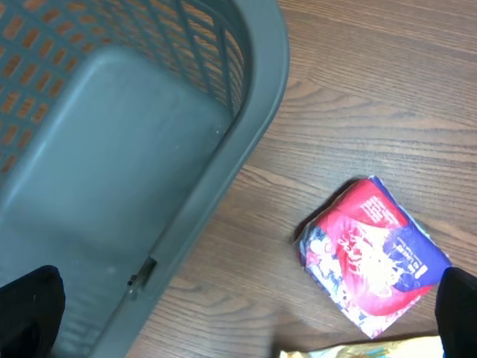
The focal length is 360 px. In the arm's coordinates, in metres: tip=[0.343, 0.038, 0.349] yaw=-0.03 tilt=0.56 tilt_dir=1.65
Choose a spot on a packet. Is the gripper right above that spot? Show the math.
Packet: at (371, 258)
Where the gripper would land: (260, 216)
Offset right in the image ≈ 0.118 m
Offset up in the image ≈ -0.038 m
Image right, in the arm's axes = (cos(yaw), sin(yaw)) = (cos(-0.03), sin(-0.03)) = (1.000, -0.030)
Image up, in the arm's axes = (-sin(yaw), cos(yaw)) = (0.030, 1.000)
Move = offset right * image right + offset up * image up = 0.118 * (1.000, -0.030) + (-0.038) * (0.030, 1.000) = (0.117, -0.042) m
Target = tip + move = (0.343, 0.038) + (0.117, -0.042) = (0.460, -0.004) m
Length of the move = sqrt(0.117^2 + (-0.042)^2) = 0.124 m
Lined up (within 0.02 m)? 0.124 >= 0.02, so no
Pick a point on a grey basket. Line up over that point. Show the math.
Grey basket: at (89, 71)
Where the gripper would land: (260, 216)
Offset right in the image ≈ -0.218 m
Offset up in the image ≈ 0.180 m
Image right, in the arm's axes = (cos(yaw), sin(yaw)) = (cos(-0.03), sin(-0.03)) = (1.000, -0.030)
Image up, in the arm's axes = (-sin(yaw), cos(yaw)) = (0.030, 1.000)
Move = offset right * image right + offset up * image up = -0.218 * (1.000, -0.030) + 0.180 * (0.030, 1.000) = (-0.213, 0.187) m
Target = tip + move = (0.343, 0.038) + (-0.213, 0.187) = (0.130, 0.225) m
Length of the move = sqrt((-0.213)^2 + 0.187^2) = 0.283 m
Lined up to begin with (within 0.02 m)? 0.283 >= 0.02, so no
